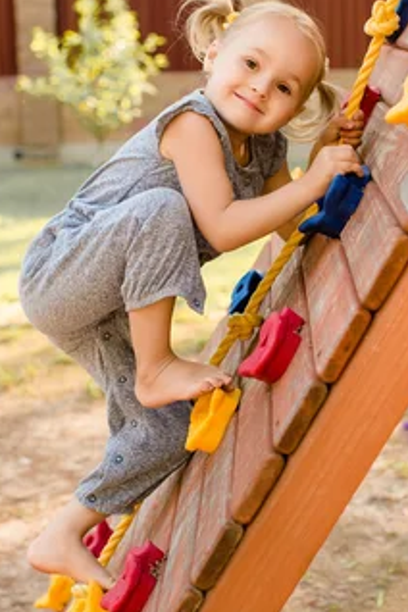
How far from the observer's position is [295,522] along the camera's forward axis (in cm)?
182

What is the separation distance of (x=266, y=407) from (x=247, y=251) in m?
6.45

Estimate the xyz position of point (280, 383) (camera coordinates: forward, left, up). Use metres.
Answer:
(2.02, -0.13, -0.13)

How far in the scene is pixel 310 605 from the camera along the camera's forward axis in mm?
3459

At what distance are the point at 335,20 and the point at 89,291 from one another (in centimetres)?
1265

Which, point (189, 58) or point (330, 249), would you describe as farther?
point (189, 58)

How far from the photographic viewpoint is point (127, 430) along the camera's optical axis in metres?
2.51

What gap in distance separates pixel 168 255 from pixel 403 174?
564 millimetres

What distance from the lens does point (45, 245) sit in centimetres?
256

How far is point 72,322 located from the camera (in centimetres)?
248

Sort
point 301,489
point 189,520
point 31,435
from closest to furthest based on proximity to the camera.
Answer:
point 301,489 < point 189,520 < point 31,435

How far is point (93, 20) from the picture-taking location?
43.5 feet

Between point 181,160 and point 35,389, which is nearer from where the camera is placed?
point 181,160

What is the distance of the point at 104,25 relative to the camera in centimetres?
1379

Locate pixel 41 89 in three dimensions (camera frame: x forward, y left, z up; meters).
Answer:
(13.22, 1.84, 2.45)

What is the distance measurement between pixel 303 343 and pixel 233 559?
400 millimetres

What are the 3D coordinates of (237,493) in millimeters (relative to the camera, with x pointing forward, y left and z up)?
(1864, -53, -293)

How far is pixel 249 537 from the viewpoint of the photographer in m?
1.84

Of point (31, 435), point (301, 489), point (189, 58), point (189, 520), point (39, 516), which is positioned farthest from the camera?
point (189, 58)

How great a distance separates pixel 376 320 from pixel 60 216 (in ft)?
3.36

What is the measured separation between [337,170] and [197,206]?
31 centimetres

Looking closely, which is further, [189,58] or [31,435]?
[189,58]

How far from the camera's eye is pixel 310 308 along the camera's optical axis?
212 cm
